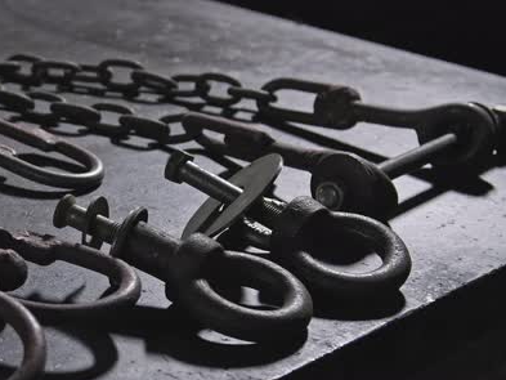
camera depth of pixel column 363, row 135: 1185 millimeters
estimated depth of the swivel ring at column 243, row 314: 731 millimeters
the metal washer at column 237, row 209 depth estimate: 854 millimeters
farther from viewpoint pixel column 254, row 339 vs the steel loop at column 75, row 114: The steel loop at column 75, row 114
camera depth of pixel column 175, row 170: 925 millimeters
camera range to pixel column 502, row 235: 948 millimeters
